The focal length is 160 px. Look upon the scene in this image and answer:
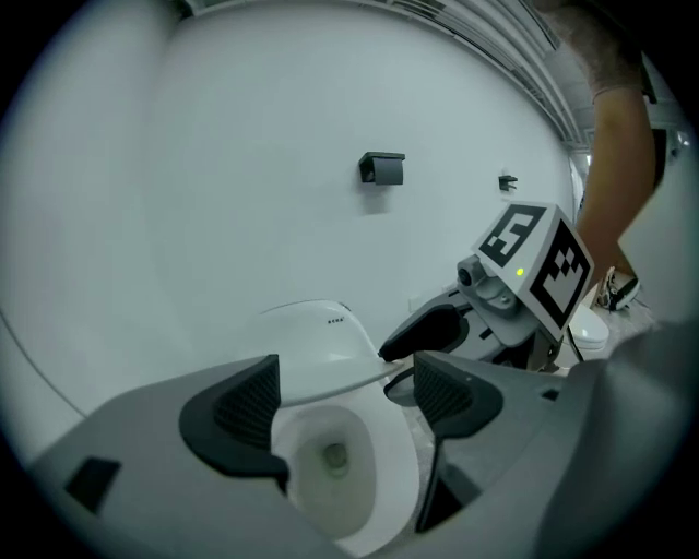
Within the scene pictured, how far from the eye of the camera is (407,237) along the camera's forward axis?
794 mm

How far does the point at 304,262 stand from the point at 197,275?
513 millimetres

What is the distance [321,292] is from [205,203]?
0.65 m

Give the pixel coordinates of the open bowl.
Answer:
[340, 468]

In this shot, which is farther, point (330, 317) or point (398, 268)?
point (398, 268)

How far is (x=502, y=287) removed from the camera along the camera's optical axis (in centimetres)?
10.8

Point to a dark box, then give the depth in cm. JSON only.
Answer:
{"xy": [382, 168], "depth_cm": 57.7}

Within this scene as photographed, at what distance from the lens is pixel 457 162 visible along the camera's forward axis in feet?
2.47

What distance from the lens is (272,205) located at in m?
0.61

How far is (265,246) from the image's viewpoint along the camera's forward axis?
651 mm

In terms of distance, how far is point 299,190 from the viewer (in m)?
0.62

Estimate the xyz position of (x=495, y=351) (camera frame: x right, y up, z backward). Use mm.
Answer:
(95, -48, -81)

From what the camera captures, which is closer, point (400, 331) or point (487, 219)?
point (400, 331)

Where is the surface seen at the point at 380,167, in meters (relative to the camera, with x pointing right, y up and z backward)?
(0.125, 0.434, -0.574)

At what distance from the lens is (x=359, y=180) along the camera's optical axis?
0.67 meters

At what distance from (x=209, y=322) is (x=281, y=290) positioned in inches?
16.83

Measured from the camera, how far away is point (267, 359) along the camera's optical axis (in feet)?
0.24

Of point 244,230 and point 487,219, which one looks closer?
point 244,230

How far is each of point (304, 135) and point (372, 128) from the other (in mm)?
321
